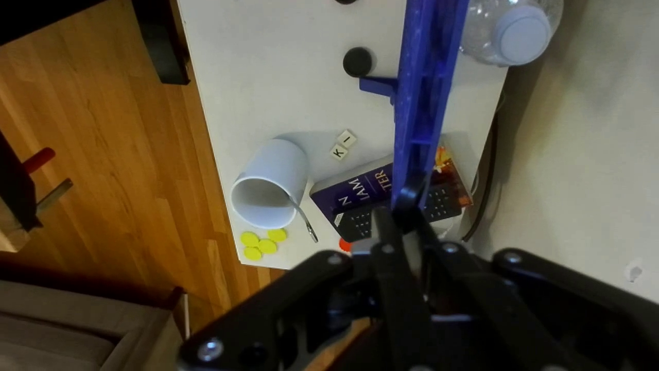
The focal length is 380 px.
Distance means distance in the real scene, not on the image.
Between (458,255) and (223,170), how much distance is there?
46.0 cm

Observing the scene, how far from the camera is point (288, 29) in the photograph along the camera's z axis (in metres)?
0.405

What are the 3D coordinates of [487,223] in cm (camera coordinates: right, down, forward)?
(22.5, 5.2, 54.6)

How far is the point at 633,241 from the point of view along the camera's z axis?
0.259 metres

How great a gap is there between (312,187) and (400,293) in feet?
1.402

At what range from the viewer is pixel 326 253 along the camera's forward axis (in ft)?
0.401

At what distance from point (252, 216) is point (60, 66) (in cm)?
111.4

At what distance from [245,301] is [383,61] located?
364 mm

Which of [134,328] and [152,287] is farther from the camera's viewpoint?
[152,287]

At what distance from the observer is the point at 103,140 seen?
1.345 meters

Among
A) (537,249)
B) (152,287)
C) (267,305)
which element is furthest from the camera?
(152,287)

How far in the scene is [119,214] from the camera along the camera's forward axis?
160.0 centimetres

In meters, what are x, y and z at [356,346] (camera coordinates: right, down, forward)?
(0.006, 0.037, 0.088)

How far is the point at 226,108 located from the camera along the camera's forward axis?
47.5 cm

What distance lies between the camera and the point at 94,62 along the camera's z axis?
1.147 m

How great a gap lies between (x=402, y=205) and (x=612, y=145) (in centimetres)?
22.6

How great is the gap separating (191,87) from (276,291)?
1.176 meters

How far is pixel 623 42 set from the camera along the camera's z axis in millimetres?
284

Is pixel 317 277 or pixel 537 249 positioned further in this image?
pixel 537 249

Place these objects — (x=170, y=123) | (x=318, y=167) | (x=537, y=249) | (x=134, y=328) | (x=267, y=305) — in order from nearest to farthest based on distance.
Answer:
(x=267, y=305)
(x=537, y=249)
(x=318, y=167)
(x=170, y=123)
(x=134, y=328)

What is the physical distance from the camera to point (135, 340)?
1642 millimetres

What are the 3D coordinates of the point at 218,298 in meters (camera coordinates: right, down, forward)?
(-0.572, 0.557, 1.913)

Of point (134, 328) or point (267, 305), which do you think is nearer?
point (267, 305)
